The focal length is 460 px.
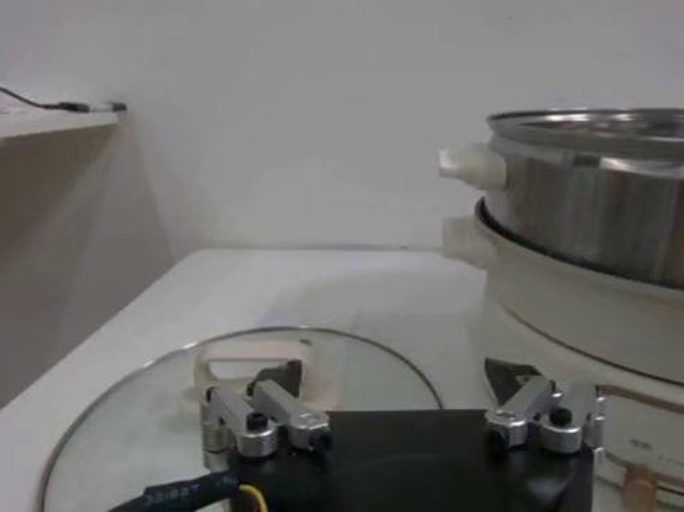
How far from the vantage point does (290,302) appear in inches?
21.61

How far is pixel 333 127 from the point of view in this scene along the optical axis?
654 mm

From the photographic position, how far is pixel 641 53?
1.866 feet

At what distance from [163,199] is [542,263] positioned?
60.9cm

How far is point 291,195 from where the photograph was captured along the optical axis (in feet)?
2.29

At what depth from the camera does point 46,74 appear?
0.68 metres

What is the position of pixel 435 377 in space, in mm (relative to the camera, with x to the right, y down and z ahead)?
(84, 108, 402)

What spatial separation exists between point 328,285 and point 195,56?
36.6 cm

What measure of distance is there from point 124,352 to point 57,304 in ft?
1.46

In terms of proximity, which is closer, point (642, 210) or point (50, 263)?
point (642, 210)

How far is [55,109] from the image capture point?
0.62 meters

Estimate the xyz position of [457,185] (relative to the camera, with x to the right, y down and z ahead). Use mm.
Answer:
(170, -103, 662)

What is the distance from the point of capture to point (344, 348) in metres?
0.44

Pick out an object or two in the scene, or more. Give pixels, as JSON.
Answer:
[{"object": "lid", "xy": [191, 416]}]

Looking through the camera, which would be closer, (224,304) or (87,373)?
(87,373)

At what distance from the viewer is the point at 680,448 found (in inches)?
9.46

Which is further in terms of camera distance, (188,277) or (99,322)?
(99,322)

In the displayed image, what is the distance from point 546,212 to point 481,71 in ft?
1.33
